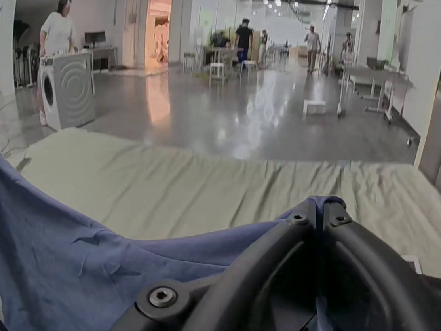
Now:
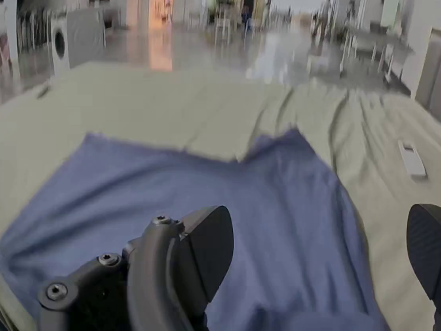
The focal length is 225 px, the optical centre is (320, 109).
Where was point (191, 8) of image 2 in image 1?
[186, 49]
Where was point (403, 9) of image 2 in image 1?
[400, 41]
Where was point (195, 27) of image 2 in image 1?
[191, 67]
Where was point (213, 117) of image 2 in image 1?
[178, 229]
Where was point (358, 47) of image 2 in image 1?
[357, 81]
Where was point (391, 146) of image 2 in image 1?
hidden
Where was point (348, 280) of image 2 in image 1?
out of view
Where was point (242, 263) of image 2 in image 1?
out of view
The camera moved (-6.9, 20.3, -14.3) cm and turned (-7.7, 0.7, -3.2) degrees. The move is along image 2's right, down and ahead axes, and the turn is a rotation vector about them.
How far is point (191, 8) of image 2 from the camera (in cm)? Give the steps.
Match in image 1: (186, 49)
Lens distortion: too large to triangulate
Depth ≈ 572.1 cm
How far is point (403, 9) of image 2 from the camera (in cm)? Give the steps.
Match in image 1: (400, 41)
Lens distortion: too large to triangulate
Depth ≈ 368.5 cm
